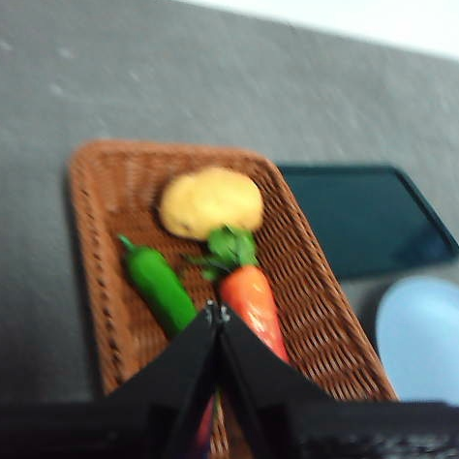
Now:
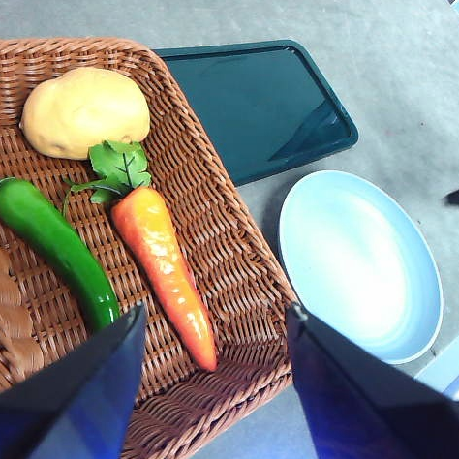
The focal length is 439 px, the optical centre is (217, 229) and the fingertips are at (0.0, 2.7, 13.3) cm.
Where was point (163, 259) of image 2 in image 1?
[263, 334]
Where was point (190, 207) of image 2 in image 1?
[290, 293]
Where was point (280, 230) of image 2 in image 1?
[377, 329]
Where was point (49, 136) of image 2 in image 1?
[180, 217]
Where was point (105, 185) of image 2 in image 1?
[217, 262]
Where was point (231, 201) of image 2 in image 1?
[331, 289]
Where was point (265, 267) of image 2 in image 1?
[363, 357]
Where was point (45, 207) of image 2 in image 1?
[168, 273]
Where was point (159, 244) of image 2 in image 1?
[260, 320]
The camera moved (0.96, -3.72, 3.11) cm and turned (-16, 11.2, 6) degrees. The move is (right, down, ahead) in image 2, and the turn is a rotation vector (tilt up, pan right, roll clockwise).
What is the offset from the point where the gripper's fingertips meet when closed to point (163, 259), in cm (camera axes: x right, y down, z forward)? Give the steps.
Same point in image 1: (263, 334)
Lens distortion: small
Without the rotation = (263, 334) rotated by (16, -11.2, -6) degrees = (181, 208)
Shift in y = 208 − 259 = -51 px
Pixels from centre = 208 − 229 = -21 px
Depth = (focal length × move down − pixels from centre × move ahead) / shift = (439 × (-3.72) − (-21) × 3.11) / (-51) = (-1633.08 − (-65.31)) / (-51) = -1567.77 / (-51) = 30.7 cm
Right of the camera = (x − centre x) × depth / focal length = (163 − 217) × 30.7 / 439 = -3.8 cm
Down from the camera = (y − centre y) × depth / focal length = (259 − 229) × 30.7 / 439 = 2.1 cm
From the fingertips = (right, down, depth) − fingertips = (-3.8, 2.1, 30.7) − (0.0, 2.7, 13.3) = (-3.8, -0.6, 17.4) cm
Would closing now pinch that exact spot? no
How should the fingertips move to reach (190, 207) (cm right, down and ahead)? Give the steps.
Same point in image 1: (290, 293)
Lens distortion: small
Without the rotation = (290, 293) rotated by (16, -11.2, -6) degrees = (203, 166)
Shift in y = 166 − 207 = -41 px
Pixels from centre = 166 − 229 = -63 px
Depth = (focal length × move down − pixels from centre × move ahead) / shift = (439 × (-3.72) − (-63) × 3.11) / (-41) = (-1633.08 − (-195.93)) / (-41) = -1437.15 / (-41) = 35.1 cm
Right of the camera = (x − centre x) × depth / focal length = (190 − 217) × 35.1 / 439 = -2.2 cm
Down from the camera = (y − centre y) × depth / focal length = (207 − 229) × 35.1 / 439 = -1.8 cm
From the fingertips = (right, down, depth) − fingertips = (-2.2, -1.8, 35.1) − (0.0, 2.7, 13.3) = (-2.2, -4.5, 21.8) cm
Would closing now pinch that exact spot? no
